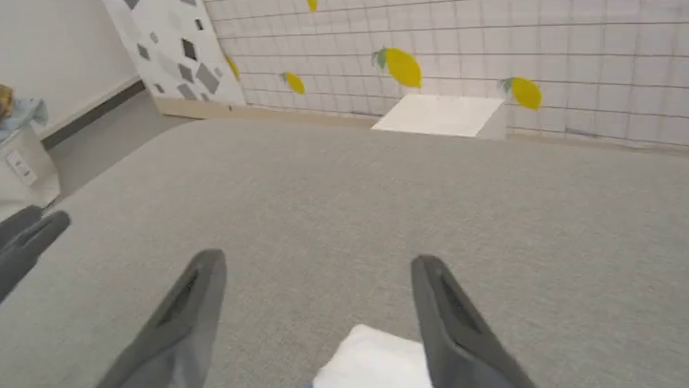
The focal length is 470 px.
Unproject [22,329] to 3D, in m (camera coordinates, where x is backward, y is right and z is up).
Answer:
(-0.380, -0.282, -0.118)

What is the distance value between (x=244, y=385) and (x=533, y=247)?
0.205 meters

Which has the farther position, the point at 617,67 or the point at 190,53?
the point at 190,53

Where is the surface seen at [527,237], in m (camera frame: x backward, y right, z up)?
(-0.327, 0.122, -0.030)

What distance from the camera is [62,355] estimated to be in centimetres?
34.4

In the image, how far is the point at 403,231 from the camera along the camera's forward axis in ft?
1.182

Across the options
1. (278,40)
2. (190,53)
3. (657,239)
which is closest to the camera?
(657,239)

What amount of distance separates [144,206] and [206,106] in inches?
46.41

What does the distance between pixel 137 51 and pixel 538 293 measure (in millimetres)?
1690

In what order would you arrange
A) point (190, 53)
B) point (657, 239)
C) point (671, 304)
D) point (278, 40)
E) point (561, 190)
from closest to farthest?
point (671, 304)
point (657, 239)
point (561, 190)
point (278, 40)
point (190, 53)

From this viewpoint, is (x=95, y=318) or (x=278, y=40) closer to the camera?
(x=95, y=318)

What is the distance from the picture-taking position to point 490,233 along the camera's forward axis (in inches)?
13.29

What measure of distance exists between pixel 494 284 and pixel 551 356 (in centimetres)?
5.8

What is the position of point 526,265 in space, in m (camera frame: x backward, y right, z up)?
(-0.306, 0.114, -0.045)

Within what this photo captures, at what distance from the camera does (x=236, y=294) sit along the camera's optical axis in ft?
1.134

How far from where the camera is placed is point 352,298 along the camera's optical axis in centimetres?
31.5

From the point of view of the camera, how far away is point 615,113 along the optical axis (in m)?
0.849

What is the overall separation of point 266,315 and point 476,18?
2.470 feet

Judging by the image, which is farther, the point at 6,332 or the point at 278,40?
the point at 278,40

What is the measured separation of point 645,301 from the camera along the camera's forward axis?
10.50 inches

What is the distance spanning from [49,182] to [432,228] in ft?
5.078

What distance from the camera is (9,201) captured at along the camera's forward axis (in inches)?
53.51

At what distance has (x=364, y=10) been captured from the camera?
101.6 cm
